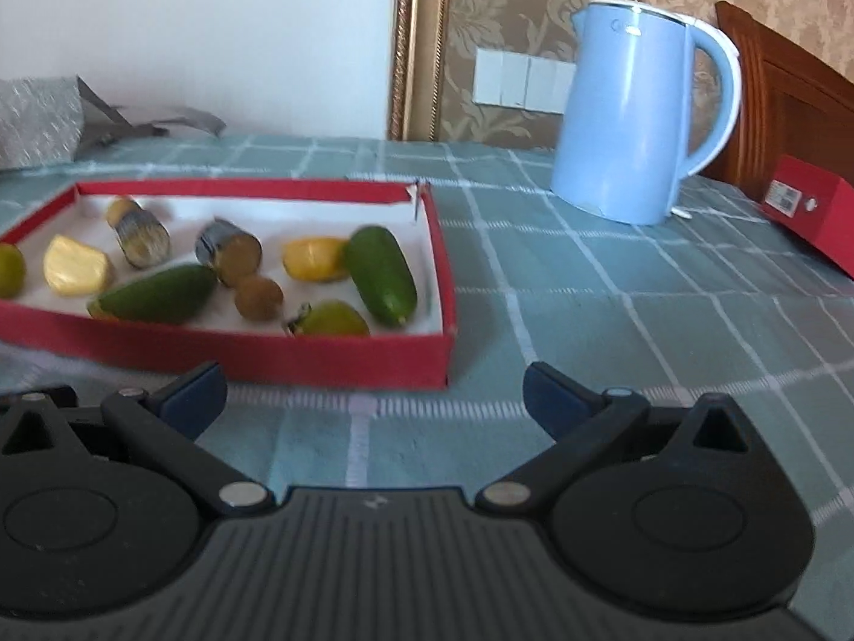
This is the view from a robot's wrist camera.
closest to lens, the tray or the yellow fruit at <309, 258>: the tray
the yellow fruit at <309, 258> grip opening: 4 cm
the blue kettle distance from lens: 41 cm
